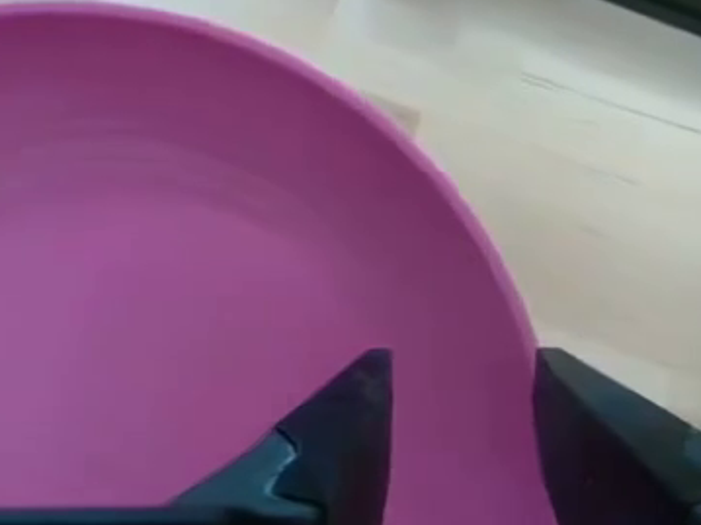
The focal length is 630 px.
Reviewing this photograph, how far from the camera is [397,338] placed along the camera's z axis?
13.6cm

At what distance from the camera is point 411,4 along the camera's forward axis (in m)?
0.17

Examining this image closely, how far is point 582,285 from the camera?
161 millimetres

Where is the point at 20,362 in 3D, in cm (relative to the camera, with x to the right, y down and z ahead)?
(-7.2, 2.2, 14.8)

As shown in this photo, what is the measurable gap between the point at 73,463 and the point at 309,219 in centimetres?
7.5

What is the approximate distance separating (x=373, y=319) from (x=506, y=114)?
71 mm

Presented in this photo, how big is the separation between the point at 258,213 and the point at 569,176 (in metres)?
0.08

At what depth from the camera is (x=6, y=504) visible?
0.14 meters

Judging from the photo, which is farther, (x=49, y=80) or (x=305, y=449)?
(x=49, y=80)

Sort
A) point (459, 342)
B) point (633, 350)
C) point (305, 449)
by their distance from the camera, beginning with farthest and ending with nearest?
1. point (633, 350)
2. point (459, 342)
3. point (305, 449)

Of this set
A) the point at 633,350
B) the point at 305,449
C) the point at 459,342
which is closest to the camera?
the point at 305,449

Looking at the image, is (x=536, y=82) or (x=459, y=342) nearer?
(x=459, y=342)

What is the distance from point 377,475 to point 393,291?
0.06 metres

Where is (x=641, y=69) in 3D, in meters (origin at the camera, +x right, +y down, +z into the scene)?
(0.082, -0.055, 0.170)

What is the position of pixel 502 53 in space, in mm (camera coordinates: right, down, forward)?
(42, -58, 171)

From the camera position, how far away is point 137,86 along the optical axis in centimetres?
13.8

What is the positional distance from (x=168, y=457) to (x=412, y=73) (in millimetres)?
113

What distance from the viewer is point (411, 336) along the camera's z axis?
13.5 cm

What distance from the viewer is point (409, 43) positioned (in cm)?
17.2

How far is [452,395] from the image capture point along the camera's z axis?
0.428 ft

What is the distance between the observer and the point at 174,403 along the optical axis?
0.477 ft

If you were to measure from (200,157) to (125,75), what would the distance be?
2.2cm

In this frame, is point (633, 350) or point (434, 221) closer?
point (434, 221)
